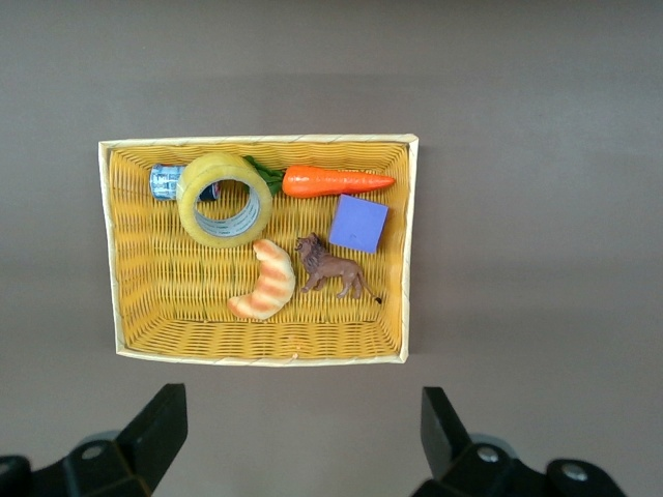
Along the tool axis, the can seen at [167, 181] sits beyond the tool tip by 354 millimetres.
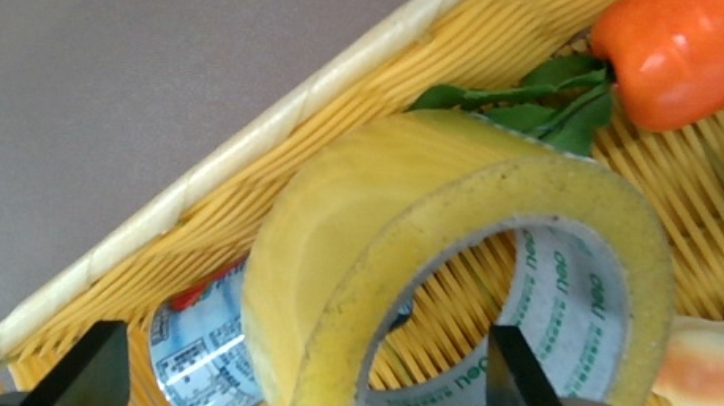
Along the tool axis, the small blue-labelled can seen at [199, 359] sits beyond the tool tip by 24 millimetres.
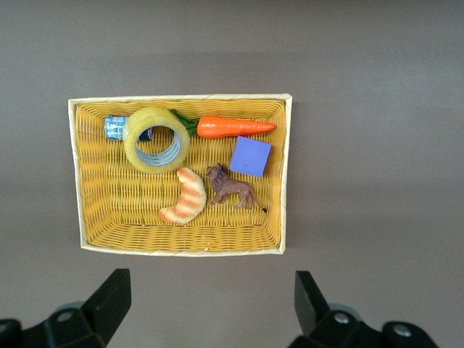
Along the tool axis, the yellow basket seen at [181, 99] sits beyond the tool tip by 344 millimetres.
